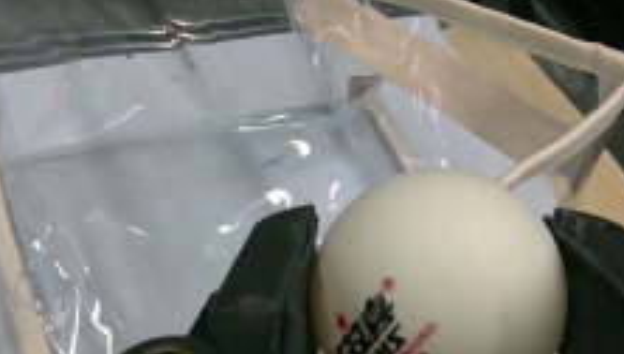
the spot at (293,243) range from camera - 8.8 cm.
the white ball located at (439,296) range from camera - 7.3 cm.
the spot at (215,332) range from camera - 7.1 cm.
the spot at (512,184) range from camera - 16.6 cm.
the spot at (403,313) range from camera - 7.4 cm.
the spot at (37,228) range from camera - 34.5 cm.
